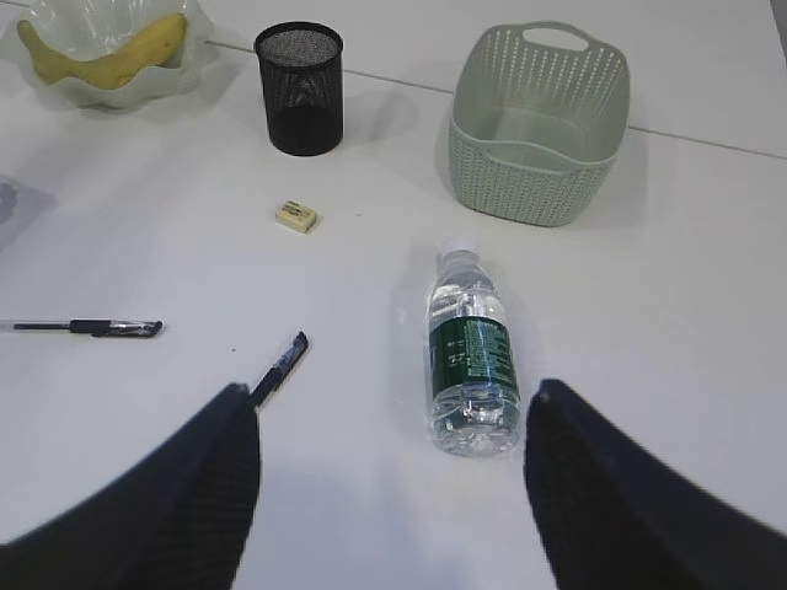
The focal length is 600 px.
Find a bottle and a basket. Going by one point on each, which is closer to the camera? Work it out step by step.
Bottle: at (474, 417), depth: about 39.2 cm
Basket: at (539, 116), depth: about 68.4 cm
Depths: 39.2 < 68.4
Answer: bottle
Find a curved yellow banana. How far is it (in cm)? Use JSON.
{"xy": [156, 42], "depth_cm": 68.8}
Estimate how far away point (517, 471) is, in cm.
42.1
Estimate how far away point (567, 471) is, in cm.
9.6
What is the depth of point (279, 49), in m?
0.604
